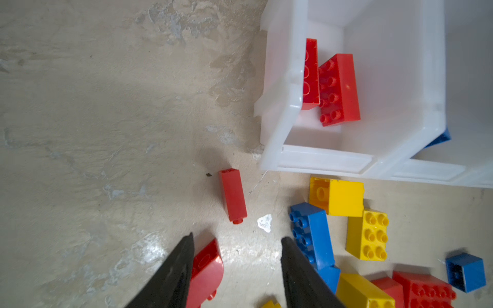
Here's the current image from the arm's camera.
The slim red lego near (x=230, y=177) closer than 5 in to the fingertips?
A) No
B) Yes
B
